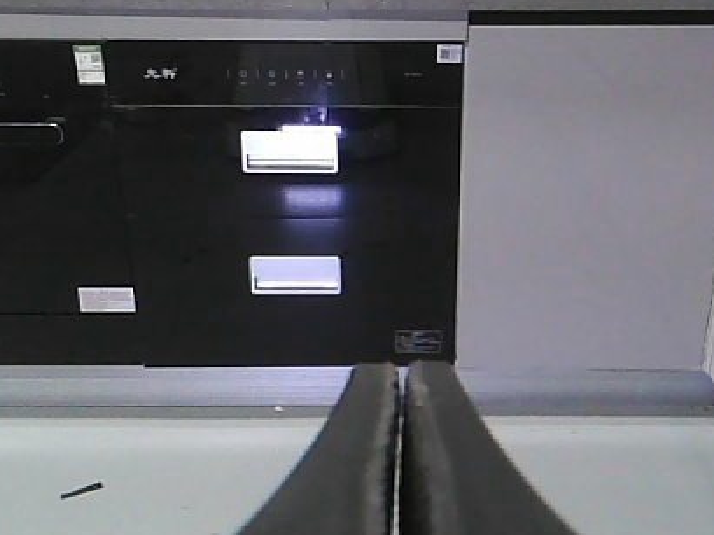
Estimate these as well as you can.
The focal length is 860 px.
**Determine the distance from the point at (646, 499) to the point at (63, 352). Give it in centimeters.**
Roughly 107.8 cm in a straight line.

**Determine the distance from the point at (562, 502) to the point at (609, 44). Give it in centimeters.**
Roughly 75.9 cm in a straight line.

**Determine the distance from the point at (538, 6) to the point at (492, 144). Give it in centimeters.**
Roughly 24.0 cm in a straight line.

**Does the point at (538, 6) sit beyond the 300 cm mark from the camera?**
No

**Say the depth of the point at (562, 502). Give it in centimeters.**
Maybe 145.8 cm.

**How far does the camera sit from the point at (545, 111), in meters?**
Close to 1.412 m.

